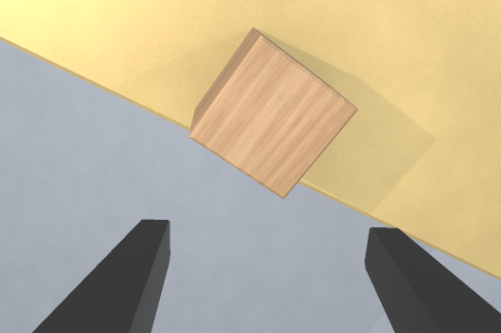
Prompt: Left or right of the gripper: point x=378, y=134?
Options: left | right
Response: right

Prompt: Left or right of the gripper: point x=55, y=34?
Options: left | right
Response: left

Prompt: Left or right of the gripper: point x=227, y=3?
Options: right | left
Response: left

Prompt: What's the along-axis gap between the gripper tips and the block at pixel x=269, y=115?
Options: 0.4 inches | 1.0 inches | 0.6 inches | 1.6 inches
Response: 1.0 inches

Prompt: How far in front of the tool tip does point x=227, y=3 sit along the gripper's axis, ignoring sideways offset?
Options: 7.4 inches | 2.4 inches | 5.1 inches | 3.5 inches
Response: 2.4 inches

